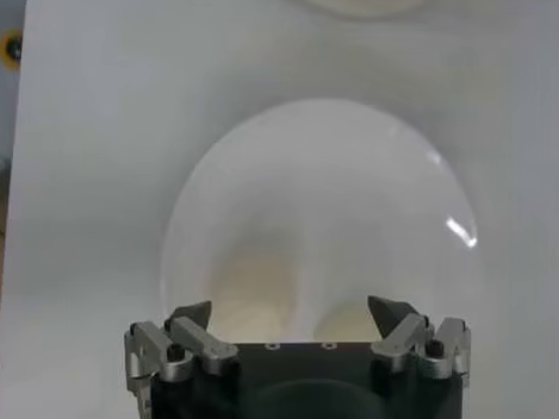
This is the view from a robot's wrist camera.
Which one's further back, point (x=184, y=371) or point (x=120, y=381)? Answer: point (x=120, y=381)
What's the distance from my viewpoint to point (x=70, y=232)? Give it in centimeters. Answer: approximately 32.2 cm
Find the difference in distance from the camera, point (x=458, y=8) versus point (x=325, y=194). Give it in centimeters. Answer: approximately 5.9 cm
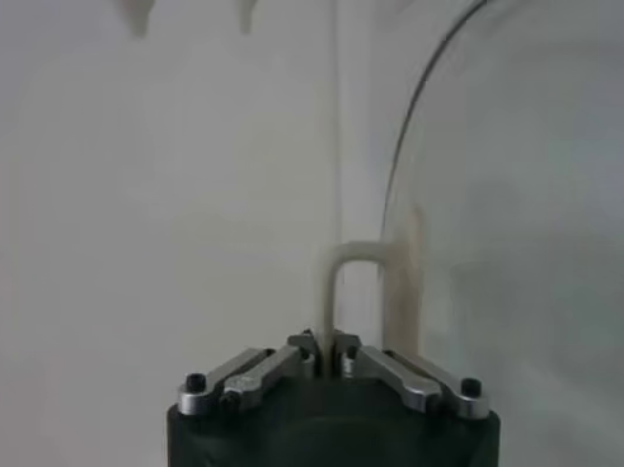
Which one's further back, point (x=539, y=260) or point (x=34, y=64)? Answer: point (x=34, y=64)
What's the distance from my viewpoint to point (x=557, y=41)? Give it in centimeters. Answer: approximately 18.5 cm
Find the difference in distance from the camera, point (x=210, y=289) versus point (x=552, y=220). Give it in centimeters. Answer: approximately 34.5 cm
